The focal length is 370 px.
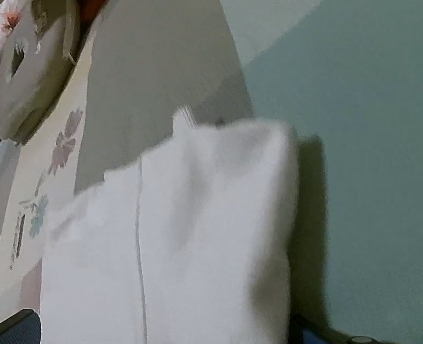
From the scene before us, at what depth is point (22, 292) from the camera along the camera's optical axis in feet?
1.377

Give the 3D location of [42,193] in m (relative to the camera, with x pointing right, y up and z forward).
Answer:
(-0.232, -0.025, 0.481)

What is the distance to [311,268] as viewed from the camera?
136 mm

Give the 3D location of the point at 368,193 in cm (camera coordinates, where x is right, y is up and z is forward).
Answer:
(5.8, -0.6, 13.0)

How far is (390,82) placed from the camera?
0.449 feet

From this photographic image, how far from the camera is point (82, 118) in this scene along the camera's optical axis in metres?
0.442

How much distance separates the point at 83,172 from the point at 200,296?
277 mm

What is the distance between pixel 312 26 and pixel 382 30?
0.044 meters

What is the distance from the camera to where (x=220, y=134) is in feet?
0.511

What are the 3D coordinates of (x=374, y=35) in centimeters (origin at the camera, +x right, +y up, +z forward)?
(7.4, 6.3, 15.0)

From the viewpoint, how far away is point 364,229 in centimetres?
12.6

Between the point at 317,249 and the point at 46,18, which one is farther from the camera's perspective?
the point at 46,18

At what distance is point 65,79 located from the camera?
59.7 cm

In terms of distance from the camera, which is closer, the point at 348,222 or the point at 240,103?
the point at 348,222

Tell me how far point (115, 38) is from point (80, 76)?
10.9cm

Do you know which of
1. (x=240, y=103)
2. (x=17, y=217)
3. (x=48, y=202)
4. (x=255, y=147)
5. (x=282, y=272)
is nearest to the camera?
(x=282, y=272)

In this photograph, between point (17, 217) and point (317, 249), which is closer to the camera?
point (317, 249)

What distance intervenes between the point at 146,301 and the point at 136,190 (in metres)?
0.060

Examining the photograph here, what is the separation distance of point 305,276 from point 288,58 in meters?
0.112

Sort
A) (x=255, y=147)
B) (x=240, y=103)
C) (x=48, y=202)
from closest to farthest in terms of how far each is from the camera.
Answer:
(x=255, y=147)
(x=240, y=103)
(x=48, y=202)

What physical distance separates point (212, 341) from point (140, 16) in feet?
1.261

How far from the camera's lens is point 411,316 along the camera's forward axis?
0.329 ft

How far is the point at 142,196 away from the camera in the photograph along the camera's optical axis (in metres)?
0.179
